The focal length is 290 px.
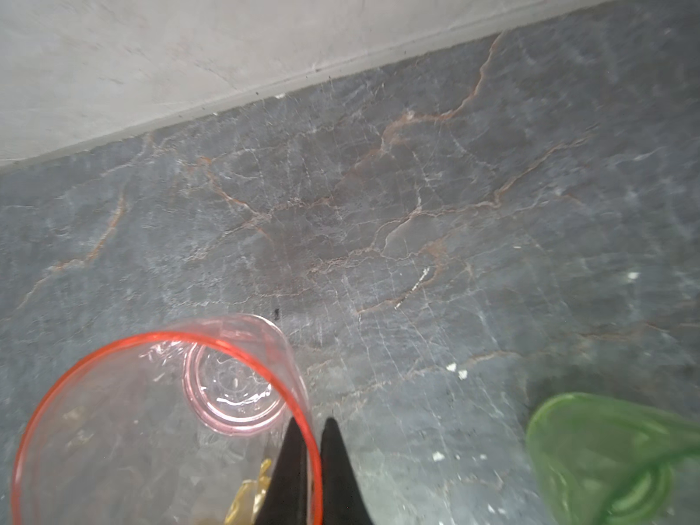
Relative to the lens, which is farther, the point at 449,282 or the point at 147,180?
the point at 147,180

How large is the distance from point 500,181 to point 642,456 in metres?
0.146

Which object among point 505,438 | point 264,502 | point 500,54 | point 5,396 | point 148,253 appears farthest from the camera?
point 5,396

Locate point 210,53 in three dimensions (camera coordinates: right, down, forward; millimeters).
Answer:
(-113, -157, 223)

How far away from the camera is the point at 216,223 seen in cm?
24.4

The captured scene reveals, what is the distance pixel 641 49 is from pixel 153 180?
1.208 feet

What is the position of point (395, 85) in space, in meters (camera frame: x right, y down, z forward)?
(0.032, -0.123, 0.225)

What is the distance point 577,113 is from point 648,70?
0.129 feet

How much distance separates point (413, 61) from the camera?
22.4cm

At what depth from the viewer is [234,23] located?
0.667 ft

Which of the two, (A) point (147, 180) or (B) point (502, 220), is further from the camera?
(A) point (147, 180)

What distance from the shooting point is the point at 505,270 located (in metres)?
0.201

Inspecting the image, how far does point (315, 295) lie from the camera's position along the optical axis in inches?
8.74

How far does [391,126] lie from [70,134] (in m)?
0.339

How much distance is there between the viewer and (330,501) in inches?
2.42

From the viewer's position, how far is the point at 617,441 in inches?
4.86

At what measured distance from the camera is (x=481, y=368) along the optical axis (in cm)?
19.8

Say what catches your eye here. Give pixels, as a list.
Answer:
- pink tumbler (159, 422)
